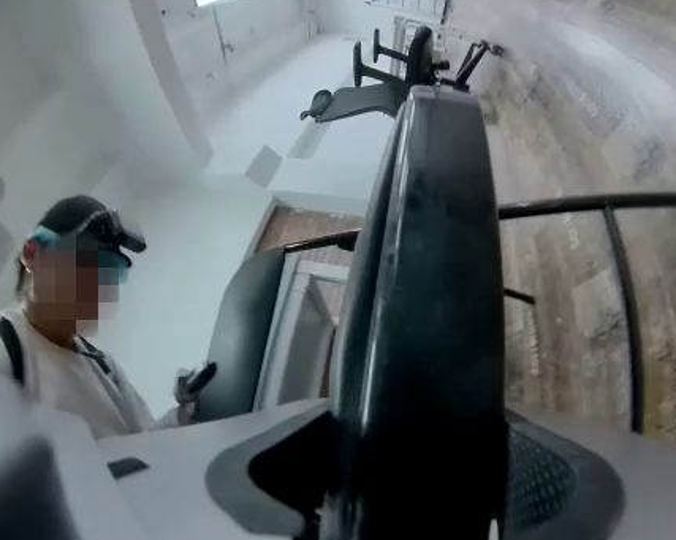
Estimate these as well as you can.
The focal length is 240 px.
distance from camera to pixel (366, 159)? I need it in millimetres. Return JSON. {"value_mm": 2437}
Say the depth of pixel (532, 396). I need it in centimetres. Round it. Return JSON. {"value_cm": 40}
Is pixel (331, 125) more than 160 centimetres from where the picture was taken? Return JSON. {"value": true}
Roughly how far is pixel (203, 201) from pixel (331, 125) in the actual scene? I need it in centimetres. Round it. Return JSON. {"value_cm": 172}
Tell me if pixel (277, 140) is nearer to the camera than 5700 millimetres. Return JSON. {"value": true}
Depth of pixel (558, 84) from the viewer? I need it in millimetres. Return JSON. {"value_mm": 404}
